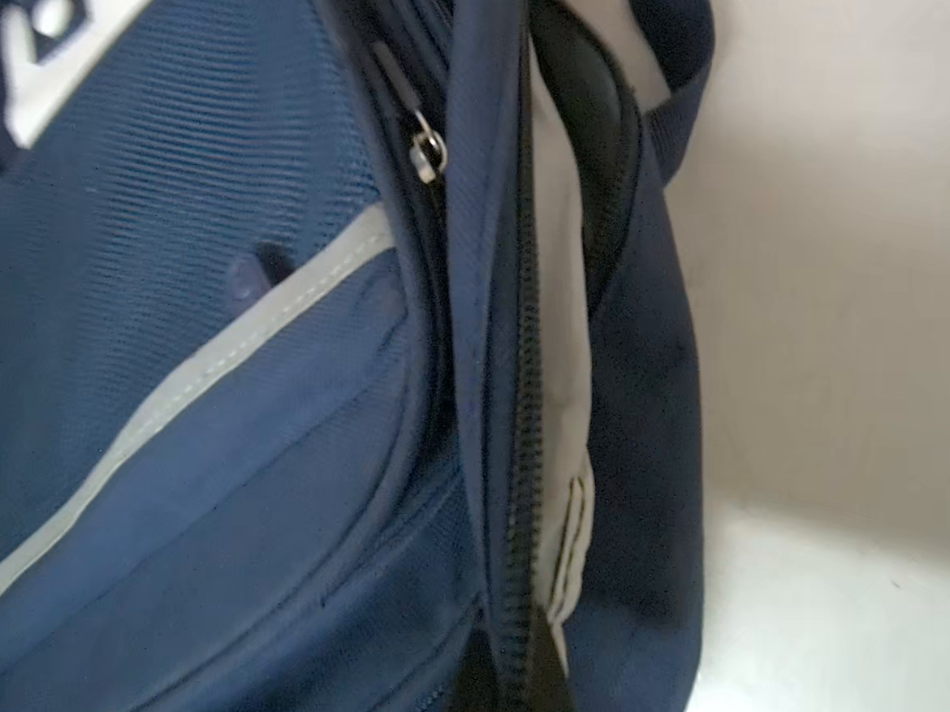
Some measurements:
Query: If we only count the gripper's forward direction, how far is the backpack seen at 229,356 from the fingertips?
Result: Something like 1.5 inches.
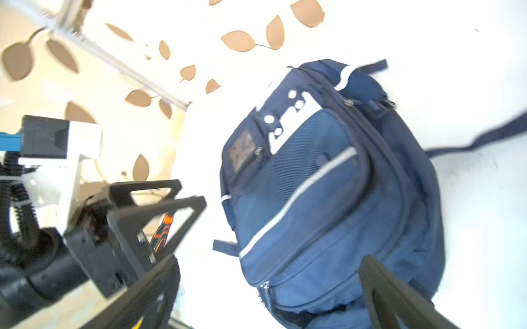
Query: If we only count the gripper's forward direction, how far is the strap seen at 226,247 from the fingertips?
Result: Something like 9.9 inches.
